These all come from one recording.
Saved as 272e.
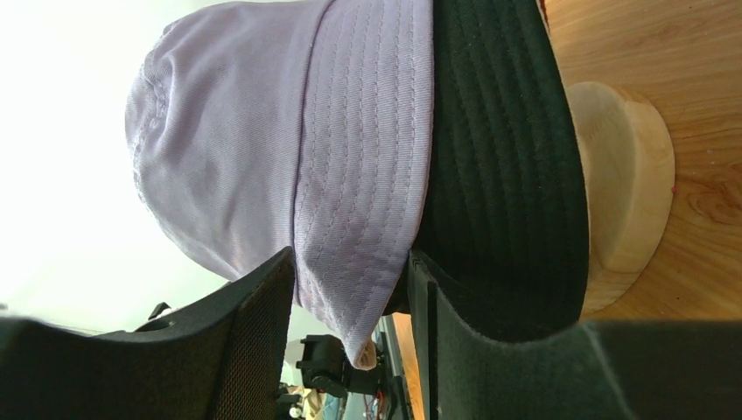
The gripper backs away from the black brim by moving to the left.
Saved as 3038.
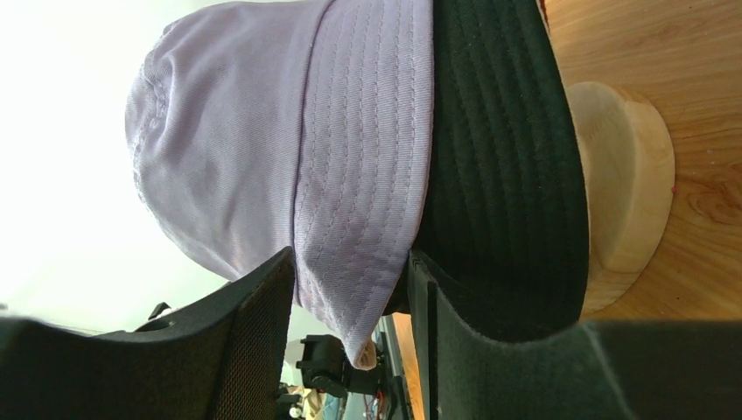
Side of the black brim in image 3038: right.
